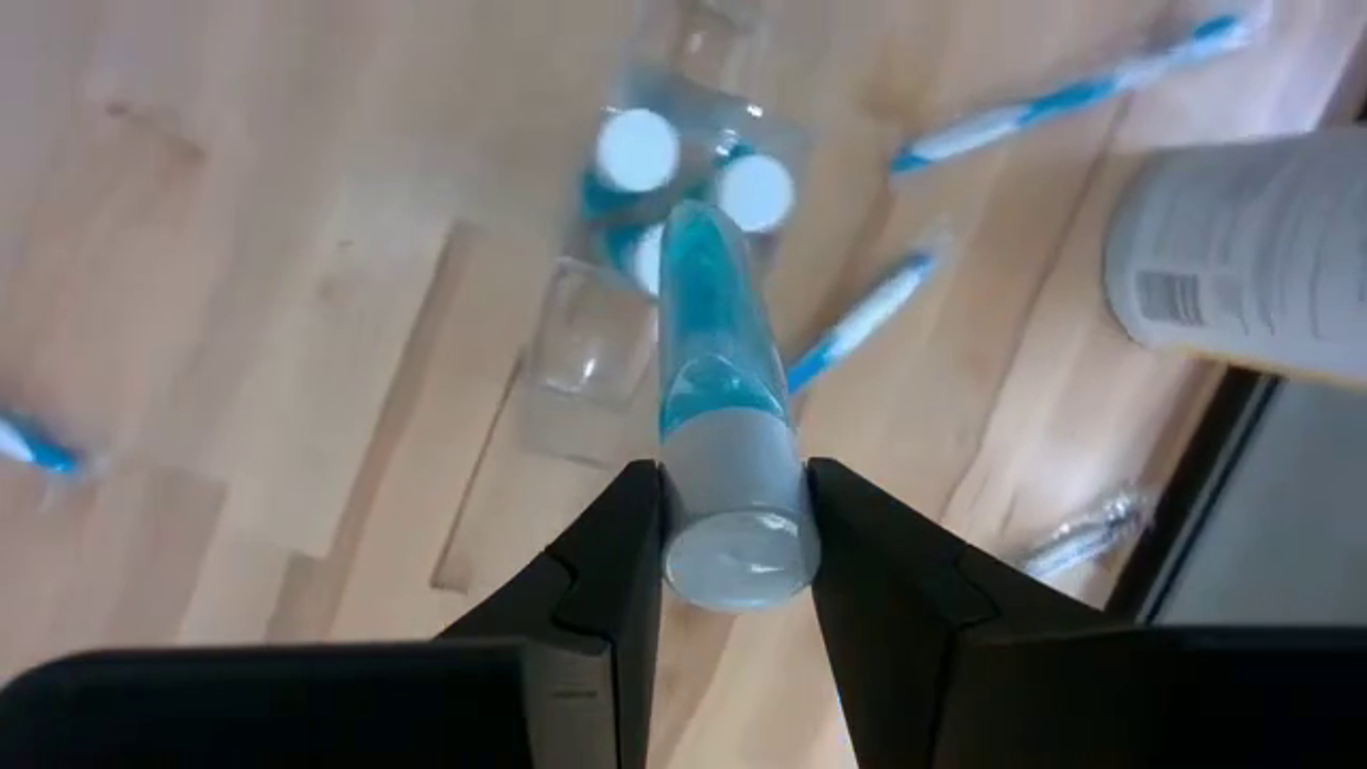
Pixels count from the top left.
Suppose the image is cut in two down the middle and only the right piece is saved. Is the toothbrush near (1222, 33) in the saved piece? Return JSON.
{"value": "yes"}
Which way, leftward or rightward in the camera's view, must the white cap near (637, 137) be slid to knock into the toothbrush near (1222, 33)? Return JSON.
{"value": "rightward"}
